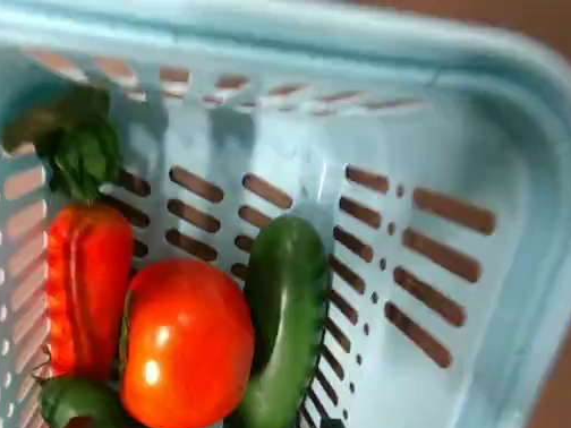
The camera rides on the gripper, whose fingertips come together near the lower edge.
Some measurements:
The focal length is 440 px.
The fingertips would come level with the tomato at (190, 334) after a forward move of 0.05 m.
To center the basket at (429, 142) on the tool axis, the gripper moves 0.08 m to the right and 0.10 m up.
The arm's lateral step to align the jaws with the tomato at (190, 334) is 0.01 m to the left.
Measured from the camera, the basket is 0.16 m away.
